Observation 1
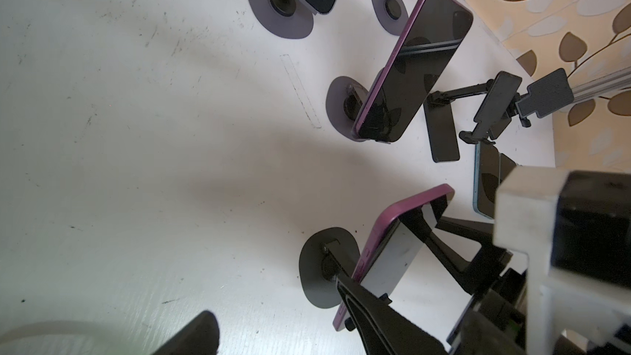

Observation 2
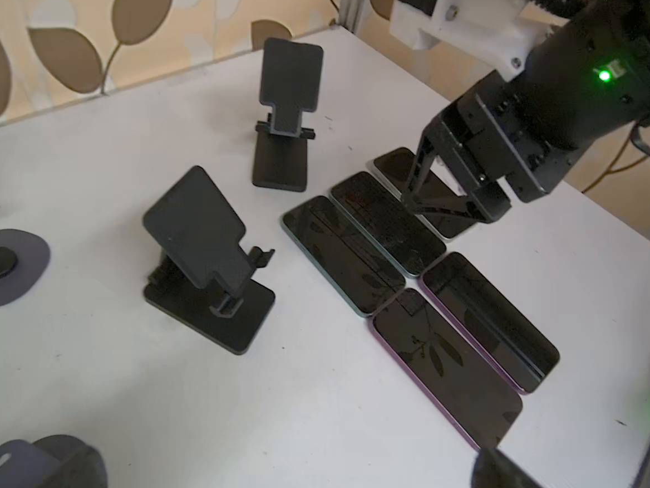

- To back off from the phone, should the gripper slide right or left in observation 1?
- Left
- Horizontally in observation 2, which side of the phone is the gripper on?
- Left
